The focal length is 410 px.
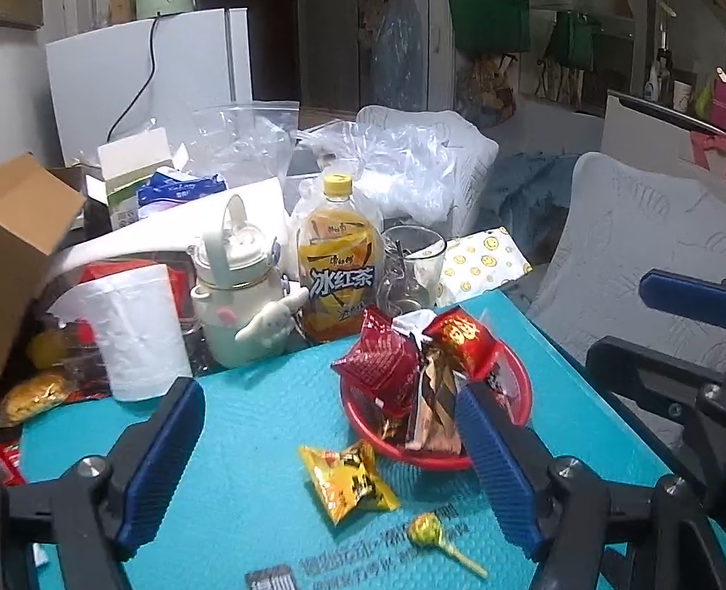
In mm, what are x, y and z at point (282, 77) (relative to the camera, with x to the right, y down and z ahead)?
(-724, -2042, 3390)

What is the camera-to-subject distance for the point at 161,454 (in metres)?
0.081

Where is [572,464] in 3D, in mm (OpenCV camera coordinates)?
(47, 37, 76)

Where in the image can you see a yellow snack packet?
(352, 482)

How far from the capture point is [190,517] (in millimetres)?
290

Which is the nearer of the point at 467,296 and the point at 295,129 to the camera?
the point at 467,296

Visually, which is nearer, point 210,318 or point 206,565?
point 206,565

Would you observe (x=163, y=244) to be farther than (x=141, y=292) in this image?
Yes

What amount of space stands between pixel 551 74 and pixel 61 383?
104.71 inches

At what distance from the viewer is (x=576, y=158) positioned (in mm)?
1784

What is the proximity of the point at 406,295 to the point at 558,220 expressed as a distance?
4.668 ft

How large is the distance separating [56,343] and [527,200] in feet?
5.555

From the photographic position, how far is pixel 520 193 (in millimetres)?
1653

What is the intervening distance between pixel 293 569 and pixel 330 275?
29.8cm

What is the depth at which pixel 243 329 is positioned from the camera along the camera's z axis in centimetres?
38.8

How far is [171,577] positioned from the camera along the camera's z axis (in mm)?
242

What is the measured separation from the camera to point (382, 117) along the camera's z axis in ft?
2.910

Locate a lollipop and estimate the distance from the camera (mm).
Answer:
(438, 542), 278 mm

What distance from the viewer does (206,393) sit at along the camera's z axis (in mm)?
393

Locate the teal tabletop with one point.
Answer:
(222,466)
